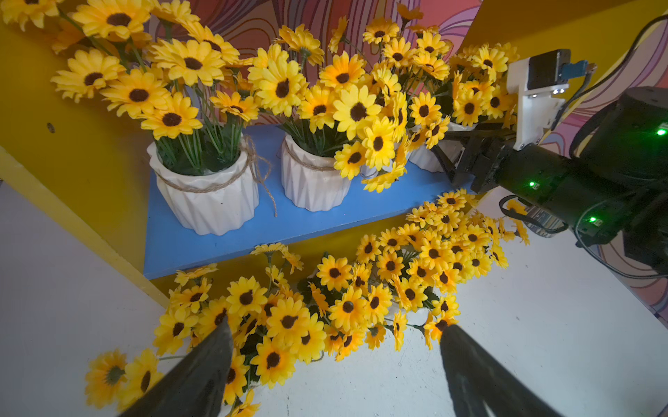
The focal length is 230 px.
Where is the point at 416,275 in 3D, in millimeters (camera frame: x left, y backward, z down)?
(-100, -287, 81)

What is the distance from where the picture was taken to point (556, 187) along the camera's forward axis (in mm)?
244

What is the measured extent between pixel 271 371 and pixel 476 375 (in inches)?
6.91

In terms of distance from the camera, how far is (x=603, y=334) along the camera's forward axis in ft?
1.407

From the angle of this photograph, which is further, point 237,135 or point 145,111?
point 237,135

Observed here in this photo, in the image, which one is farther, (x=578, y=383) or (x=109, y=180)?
(x=578, y=383)

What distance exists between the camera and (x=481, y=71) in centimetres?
27.2

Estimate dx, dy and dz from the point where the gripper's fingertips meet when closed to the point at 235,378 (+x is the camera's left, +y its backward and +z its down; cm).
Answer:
(8.4, -9.9, 8.5)

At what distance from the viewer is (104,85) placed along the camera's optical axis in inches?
5.62

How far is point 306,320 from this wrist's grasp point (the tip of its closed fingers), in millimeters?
131

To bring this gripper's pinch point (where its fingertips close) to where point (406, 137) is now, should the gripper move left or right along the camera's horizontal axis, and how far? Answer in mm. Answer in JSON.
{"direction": "right", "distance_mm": 65}

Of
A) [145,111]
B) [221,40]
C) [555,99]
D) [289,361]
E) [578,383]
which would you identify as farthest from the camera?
[578,383]

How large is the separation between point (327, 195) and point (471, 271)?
8.48 inches

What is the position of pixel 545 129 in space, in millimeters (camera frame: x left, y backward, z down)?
(-250, -278, -84)

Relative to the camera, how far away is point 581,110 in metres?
0.581

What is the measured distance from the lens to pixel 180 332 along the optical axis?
7.99 inches

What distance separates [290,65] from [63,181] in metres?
0.158

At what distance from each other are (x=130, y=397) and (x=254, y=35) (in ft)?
1.692

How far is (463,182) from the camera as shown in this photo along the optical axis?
1.106 feet

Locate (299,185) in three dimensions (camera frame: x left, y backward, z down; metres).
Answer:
(0.041, -0.266, -0.021)

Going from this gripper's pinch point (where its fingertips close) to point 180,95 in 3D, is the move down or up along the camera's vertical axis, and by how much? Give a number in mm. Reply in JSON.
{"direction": "up", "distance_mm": 124}

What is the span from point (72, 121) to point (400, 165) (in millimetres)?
242

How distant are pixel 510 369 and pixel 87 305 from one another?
62.2 cm

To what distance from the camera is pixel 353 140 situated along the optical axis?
0.731 ft

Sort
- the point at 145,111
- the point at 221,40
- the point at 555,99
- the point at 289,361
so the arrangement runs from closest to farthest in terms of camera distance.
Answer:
the point at 145,111, the point at 221,40, the point at 289,361, the point at 555,99

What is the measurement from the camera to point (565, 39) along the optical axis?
10.96 inches

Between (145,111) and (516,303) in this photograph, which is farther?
(516,303)
